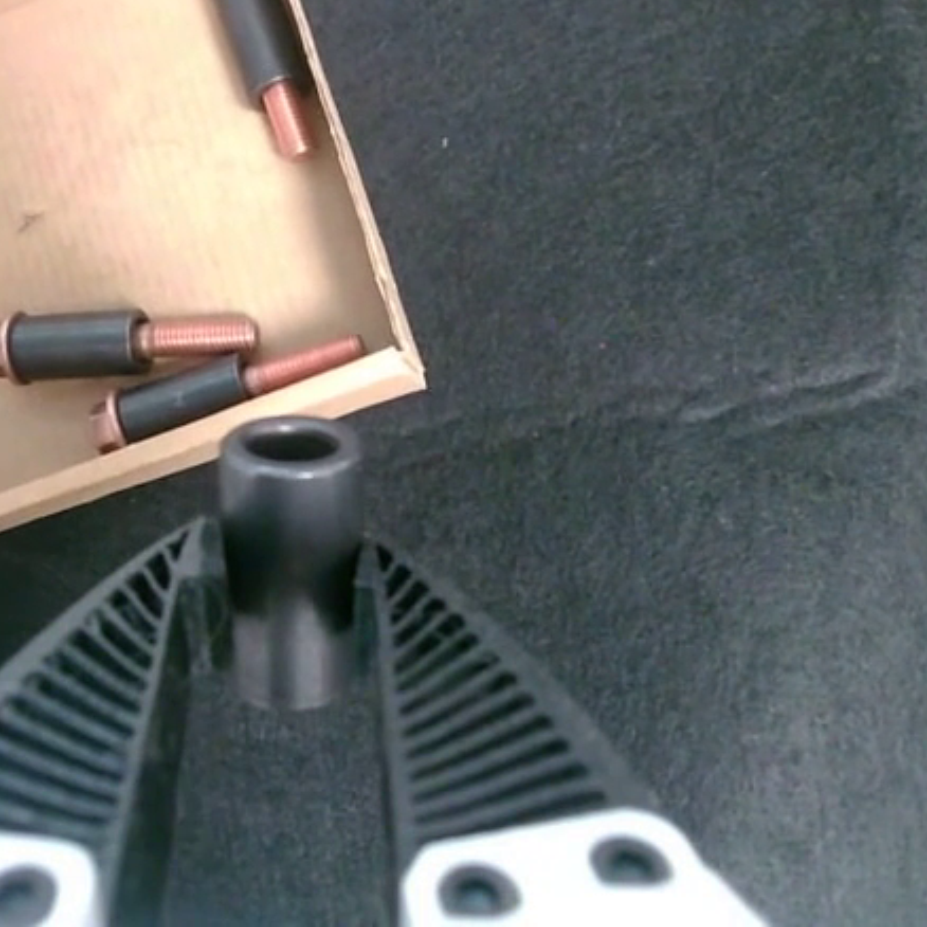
### narrower than 30mm, the black cylindrical sleeve located at (288, 494)? (yes/no)
Yes.

### Please tell me the depth of the black cylindrical sleeve located at (288, 494) as seen from the camera.
Its depth is about 119mm.

### how long is the thing, the black cylindrical sleeve located at (288, 494)
It's 40mm long.

